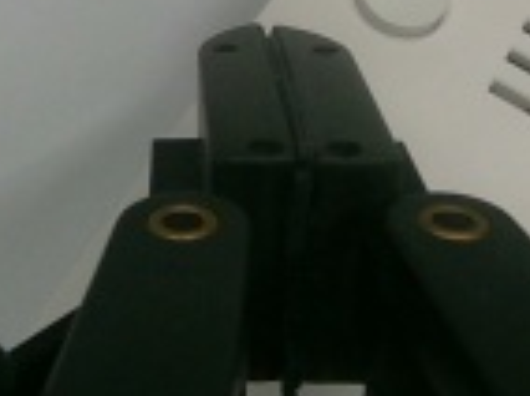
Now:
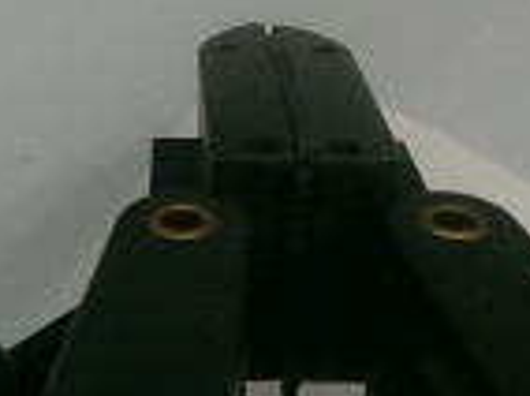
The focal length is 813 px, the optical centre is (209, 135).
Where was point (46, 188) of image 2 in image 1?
out of view
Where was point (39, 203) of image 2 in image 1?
out of view
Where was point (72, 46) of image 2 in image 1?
out of view
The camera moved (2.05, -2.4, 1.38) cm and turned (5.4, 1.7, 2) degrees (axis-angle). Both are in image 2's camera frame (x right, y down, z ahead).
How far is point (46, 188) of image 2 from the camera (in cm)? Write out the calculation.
Match in image 1: out of view, so can't triangulate
Estimated depth ≈ 15.2 cm
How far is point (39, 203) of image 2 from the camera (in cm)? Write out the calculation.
Match in image 1: out of view, so can't triangulate
Estimated depth ≈ 15.0 cm
